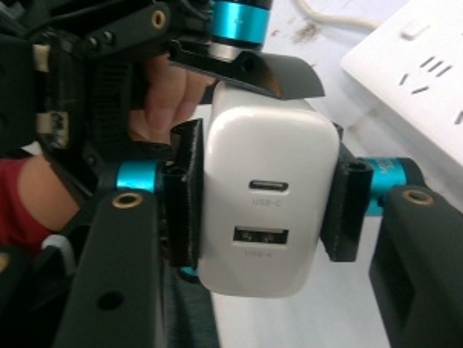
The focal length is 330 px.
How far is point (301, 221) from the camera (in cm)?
9.3
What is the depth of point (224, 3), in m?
0.101
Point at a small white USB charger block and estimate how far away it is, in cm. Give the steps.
Location: (273, 140)
Endpoints: (205, 185), (326, 206)
Span in the image = √((326 − 205)² + (206 − 185)²) = 123 px
Real span ≈ 3.4 cm
Depth = focal length × real span ÷ span in the image = 330 × 3.4 ÷ 123 = 9.1 cm
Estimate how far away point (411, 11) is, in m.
0.200
